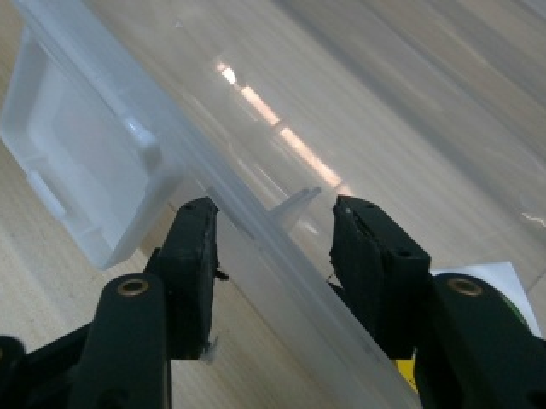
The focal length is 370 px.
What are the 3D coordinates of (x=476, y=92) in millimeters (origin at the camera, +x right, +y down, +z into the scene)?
(122, -67, 232)

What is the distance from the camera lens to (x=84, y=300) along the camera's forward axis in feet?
0.52

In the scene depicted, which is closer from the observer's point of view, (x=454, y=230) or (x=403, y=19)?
(x=454, y=230)

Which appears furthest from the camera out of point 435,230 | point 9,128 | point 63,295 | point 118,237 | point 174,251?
point 435,230

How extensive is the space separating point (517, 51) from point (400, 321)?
24.7 cm

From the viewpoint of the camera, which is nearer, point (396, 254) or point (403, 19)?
point (396, 254)

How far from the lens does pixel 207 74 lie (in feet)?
0.69

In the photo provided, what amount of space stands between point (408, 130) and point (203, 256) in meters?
0.17

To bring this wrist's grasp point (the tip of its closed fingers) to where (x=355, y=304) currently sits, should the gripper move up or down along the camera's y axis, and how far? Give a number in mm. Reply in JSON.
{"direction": "down", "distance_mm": 17}

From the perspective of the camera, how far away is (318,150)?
0.20 meters

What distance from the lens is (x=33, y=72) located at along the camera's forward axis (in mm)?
107

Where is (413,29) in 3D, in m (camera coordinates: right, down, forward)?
(0.089, -0.112, 0.243)

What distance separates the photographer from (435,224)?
7.77 inches

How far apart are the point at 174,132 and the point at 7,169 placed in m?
0.14

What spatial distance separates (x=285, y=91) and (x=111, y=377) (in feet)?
0.62

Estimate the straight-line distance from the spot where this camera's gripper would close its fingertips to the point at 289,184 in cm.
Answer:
8.2

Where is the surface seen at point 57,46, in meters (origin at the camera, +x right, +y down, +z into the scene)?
(-0.053, -0.039, 0.086)

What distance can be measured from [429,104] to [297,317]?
0.479 feet

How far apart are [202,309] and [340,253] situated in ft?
0.13

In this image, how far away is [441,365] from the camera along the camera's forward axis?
2.62 inches

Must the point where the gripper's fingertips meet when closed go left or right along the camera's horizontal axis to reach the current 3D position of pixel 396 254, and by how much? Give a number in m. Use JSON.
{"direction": "right", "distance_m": 0.024}

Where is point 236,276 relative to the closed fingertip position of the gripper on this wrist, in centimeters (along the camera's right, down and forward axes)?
(-1.7, 2.7, 5.9)

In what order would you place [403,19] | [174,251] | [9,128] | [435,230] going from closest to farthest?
[174,251] < [9,128] < [435,230] < [403,19]

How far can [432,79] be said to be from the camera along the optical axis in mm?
231

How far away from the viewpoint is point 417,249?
77mm

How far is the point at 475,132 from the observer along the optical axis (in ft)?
0.73

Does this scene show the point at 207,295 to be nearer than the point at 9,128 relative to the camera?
Yes
